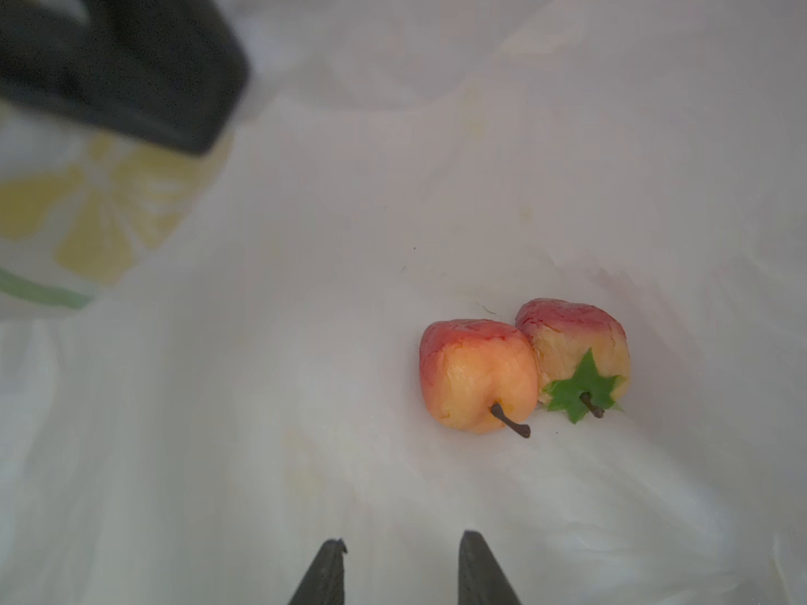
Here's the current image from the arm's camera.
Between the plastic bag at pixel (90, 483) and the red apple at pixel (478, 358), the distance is eight inches.
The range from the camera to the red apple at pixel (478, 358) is seven inches.
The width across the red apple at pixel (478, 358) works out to two inches.
